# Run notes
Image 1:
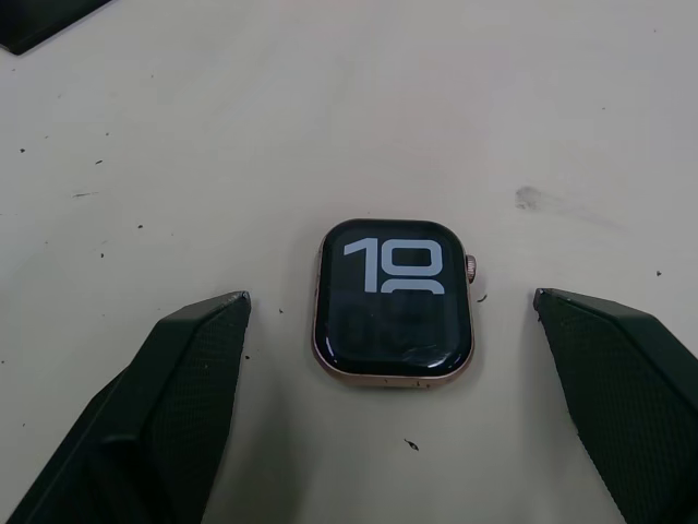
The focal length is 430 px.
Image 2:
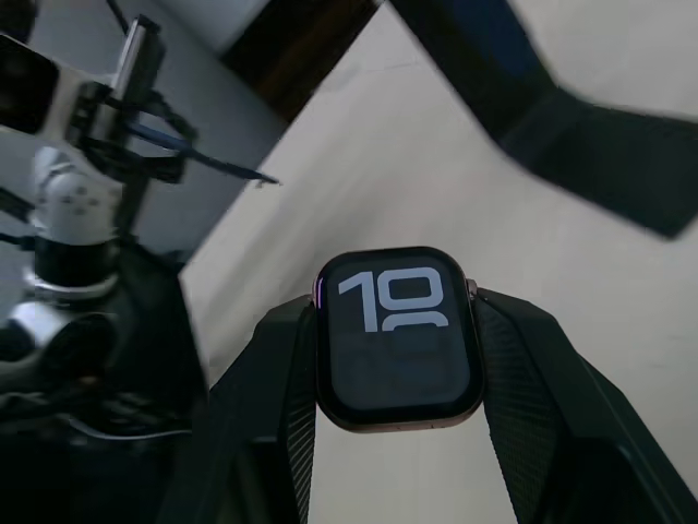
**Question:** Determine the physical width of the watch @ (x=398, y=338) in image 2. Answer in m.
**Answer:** Approximately 0.033 meters.

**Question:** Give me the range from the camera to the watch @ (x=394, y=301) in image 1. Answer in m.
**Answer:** Approximately 0.095 meters.

